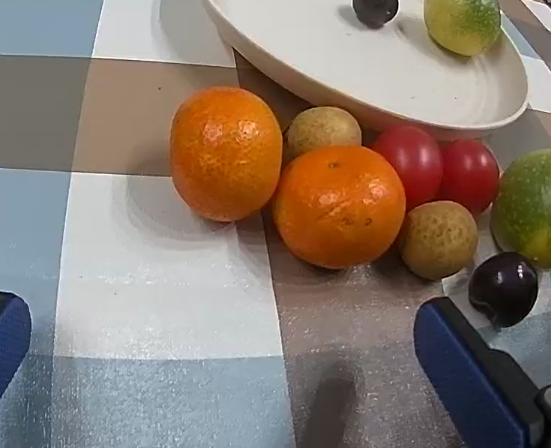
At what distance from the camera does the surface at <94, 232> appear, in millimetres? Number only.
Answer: 155
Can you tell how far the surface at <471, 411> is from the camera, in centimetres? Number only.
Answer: 8.7
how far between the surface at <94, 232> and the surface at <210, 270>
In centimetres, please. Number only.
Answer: 4.4
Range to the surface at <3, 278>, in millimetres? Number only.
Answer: 135
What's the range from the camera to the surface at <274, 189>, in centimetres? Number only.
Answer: 15.7
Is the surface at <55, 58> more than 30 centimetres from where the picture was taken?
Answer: No.
